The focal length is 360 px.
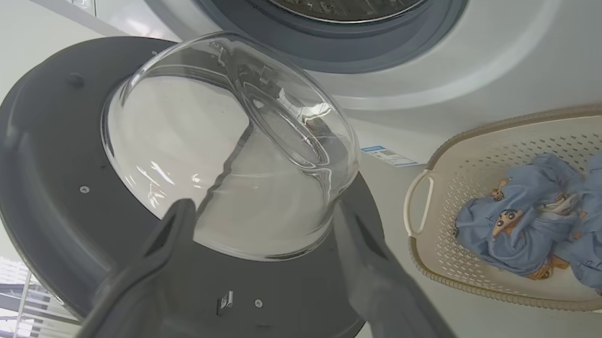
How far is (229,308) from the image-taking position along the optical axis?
0.296 m

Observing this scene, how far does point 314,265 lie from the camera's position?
366mm

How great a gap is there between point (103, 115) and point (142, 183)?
88mm

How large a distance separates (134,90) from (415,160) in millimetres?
606

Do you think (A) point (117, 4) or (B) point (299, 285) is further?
(A) point (117, 4)

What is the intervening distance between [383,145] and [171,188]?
0.531 metres

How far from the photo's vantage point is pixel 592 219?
43.2 centimetres

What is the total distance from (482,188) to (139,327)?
64.7cm

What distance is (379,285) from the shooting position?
0.265 ft

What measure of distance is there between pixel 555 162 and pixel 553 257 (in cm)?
13.5

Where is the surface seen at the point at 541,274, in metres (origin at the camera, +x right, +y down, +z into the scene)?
(0.336, 0.149, 0.530)

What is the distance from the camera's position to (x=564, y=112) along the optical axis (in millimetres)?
466

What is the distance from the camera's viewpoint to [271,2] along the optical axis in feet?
1.857

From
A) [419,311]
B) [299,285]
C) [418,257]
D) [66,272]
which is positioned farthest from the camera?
[418,257]

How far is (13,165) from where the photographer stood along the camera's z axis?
0.265 metres

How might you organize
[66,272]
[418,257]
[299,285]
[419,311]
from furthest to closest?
[418,257] > [299,285] > [66,272] > [419,311]

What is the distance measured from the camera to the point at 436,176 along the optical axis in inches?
24.25

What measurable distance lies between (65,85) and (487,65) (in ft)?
1.548

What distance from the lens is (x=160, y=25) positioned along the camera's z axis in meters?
0.537

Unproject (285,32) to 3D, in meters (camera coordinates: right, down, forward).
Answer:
(-0.026, -0.216, 0.565)

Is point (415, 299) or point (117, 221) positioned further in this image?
point (117, 221)

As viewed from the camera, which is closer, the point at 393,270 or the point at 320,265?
the point at 393,270

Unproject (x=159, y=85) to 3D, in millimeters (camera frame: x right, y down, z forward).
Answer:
(-136, -81, 328)
